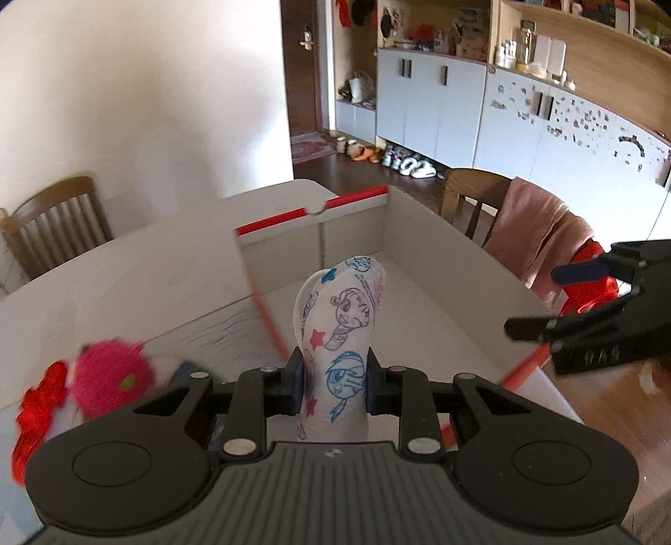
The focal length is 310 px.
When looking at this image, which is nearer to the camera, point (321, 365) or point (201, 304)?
point (321, 365)

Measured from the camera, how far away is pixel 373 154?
8.016 ft

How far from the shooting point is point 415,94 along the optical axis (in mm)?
1891

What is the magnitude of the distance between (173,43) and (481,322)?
1.23 meters

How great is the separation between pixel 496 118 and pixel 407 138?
81.3cm

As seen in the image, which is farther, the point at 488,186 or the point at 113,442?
the point at 488,186

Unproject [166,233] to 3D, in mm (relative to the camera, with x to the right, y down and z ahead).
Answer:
(-298, -82, 497)

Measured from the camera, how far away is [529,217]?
527mm

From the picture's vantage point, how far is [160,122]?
92.0 centimetres

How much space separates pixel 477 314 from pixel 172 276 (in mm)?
411

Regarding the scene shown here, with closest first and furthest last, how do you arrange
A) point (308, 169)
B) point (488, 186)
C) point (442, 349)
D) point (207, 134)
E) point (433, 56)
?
point (442, 349)
point (488, 186)
point (207, 134)
point (433, 56)
point (308, 169)

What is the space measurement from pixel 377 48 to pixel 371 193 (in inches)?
90.80

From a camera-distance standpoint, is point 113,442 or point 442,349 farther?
point 442,349

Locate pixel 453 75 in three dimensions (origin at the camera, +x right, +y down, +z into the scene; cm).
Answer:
(76.0, -129.2, 156.0)

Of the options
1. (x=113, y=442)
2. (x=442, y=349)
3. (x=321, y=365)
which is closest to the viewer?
(x=113, y=442)

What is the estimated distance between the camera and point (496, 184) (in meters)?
0.59

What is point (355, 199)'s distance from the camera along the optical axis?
36.4cm

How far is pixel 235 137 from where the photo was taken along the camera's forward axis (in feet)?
3.73

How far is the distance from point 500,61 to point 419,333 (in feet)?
6.05

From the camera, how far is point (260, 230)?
33.3 cm

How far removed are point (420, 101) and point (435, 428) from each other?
2.31 meters

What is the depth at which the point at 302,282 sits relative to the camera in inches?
16.02

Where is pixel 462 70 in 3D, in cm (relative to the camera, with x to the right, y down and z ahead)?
(79.6, -128.9, 148.4)
